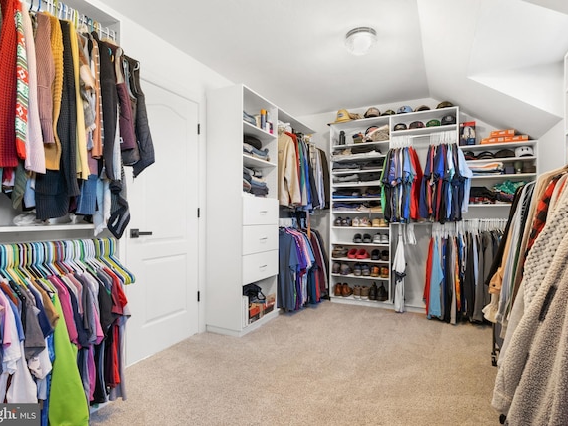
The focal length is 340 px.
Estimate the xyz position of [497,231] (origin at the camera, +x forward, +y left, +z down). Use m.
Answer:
(3.29, -2.12, 0.19)

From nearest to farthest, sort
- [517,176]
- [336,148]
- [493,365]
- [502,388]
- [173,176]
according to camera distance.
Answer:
[502,388]
[493,365]
[173,176]
[517,176]
[336,148]

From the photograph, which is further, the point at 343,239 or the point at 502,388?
the point at 343,239

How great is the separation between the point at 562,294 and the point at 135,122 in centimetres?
191

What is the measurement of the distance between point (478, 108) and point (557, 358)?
328cm

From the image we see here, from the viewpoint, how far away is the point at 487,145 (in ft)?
11.2

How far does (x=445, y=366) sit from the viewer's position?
2301 millimetres

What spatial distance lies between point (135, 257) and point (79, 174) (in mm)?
1150

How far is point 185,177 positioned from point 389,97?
8.50 feet

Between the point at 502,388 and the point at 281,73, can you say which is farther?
the point at 281,73

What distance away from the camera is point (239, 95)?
2.96 m

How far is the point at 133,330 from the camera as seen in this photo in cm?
244

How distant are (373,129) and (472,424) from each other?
312cm

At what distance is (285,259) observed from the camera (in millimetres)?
3543

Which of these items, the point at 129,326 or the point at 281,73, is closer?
the point at 129,326

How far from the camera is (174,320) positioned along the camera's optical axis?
9.10 ft

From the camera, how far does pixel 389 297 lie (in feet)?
12.4

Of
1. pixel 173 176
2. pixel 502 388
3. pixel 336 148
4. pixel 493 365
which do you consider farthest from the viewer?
pixel 336 148

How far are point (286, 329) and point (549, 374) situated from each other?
249 centimetres

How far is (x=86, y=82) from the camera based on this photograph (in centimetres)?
149

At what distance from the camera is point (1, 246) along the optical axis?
4.69 ft

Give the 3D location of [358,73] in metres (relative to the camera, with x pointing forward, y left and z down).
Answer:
(3.30, -0.74, -1.38)

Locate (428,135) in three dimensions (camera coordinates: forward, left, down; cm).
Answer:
(369, -160, -86)
